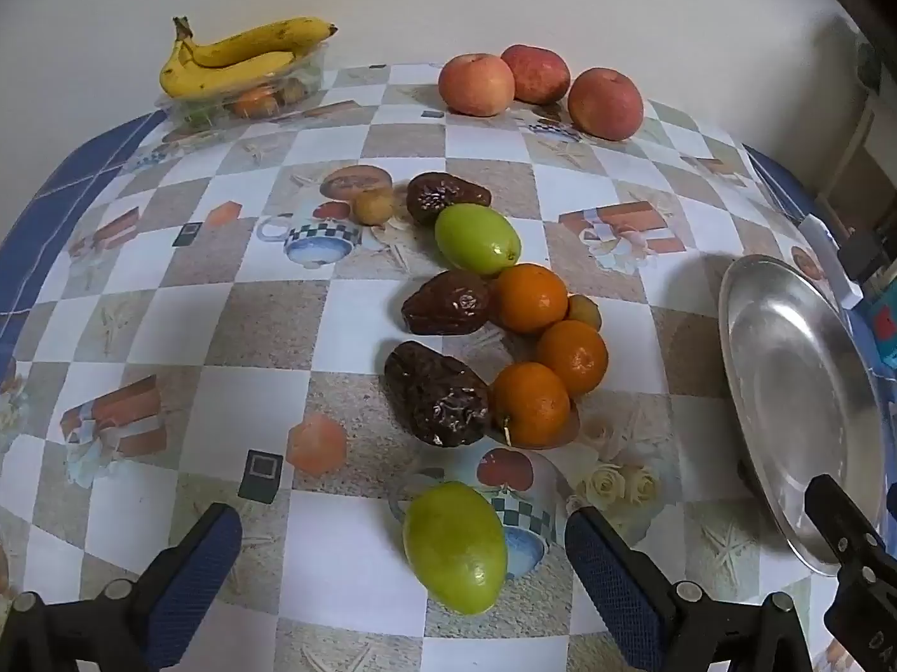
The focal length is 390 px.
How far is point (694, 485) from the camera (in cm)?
16.0
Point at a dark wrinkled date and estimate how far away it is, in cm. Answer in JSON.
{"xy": [437, 396], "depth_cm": 15.6}
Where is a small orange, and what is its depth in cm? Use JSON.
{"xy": [571, 348], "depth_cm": 16.3}
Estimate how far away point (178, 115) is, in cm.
30.9
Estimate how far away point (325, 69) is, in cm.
36.5
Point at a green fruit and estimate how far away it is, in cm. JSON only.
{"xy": [455, 542], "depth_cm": 13.3}
